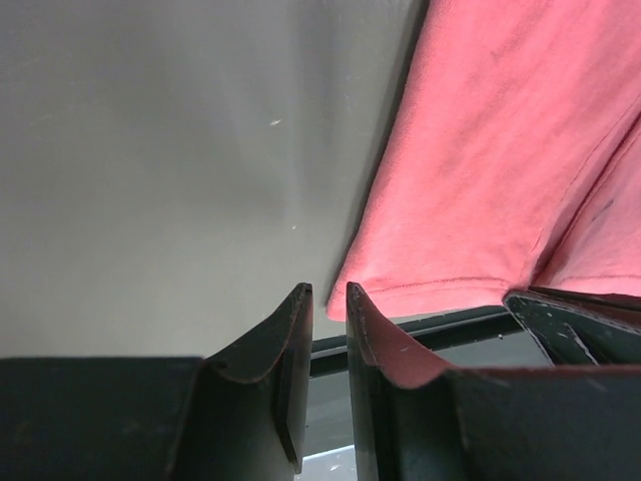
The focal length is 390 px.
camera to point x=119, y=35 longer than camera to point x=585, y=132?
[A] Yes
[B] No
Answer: [B]
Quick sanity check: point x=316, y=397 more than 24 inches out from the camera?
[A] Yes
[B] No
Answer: [B]
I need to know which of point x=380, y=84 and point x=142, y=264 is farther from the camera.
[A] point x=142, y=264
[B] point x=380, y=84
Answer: [A]
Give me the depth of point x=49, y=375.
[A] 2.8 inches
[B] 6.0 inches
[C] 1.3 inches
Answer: [C]
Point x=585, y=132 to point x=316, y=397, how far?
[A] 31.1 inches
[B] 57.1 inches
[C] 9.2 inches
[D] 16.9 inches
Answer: [C]
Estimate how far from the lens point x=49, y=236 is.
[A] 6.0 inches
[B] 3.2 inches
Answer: [A]
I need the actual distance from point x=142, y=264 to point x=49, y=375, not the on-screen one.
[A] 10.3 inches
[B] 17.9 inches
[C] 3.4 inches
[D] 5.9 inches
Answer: [D]
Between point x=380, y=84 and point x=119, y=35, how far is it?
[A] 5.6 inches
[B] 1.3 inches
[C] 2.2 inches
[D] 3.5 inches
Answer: [D]
